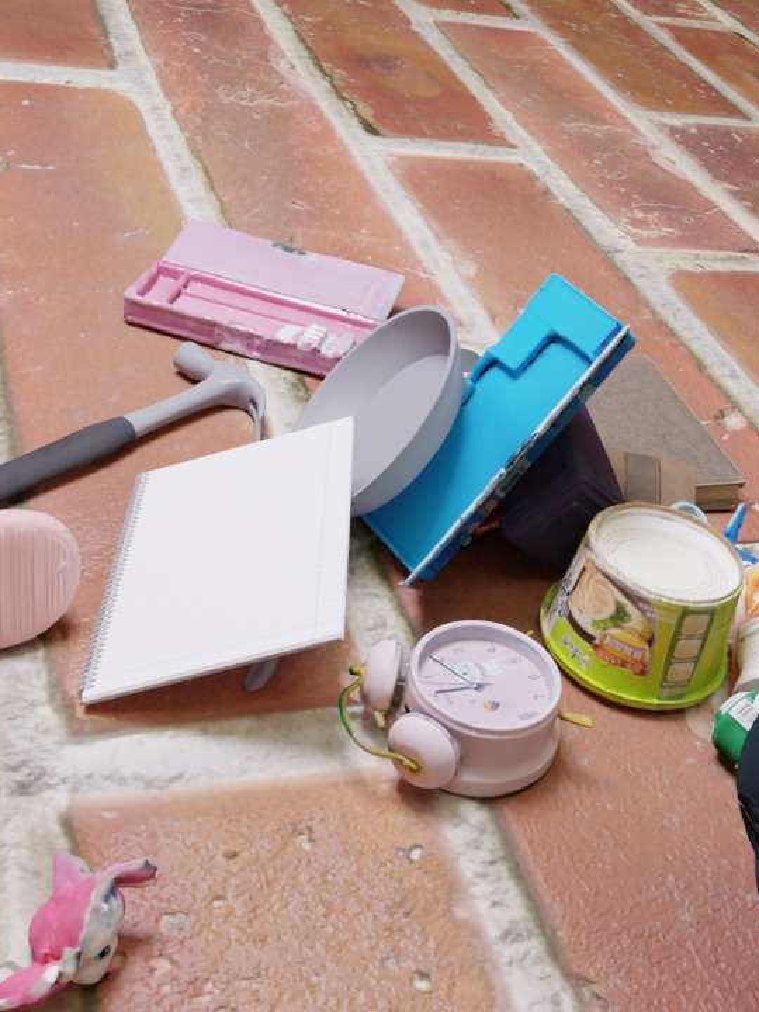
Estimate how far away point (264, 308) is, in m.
1.224
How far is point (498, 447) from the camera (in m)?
0.922
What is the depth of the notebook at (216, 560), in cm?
89.7
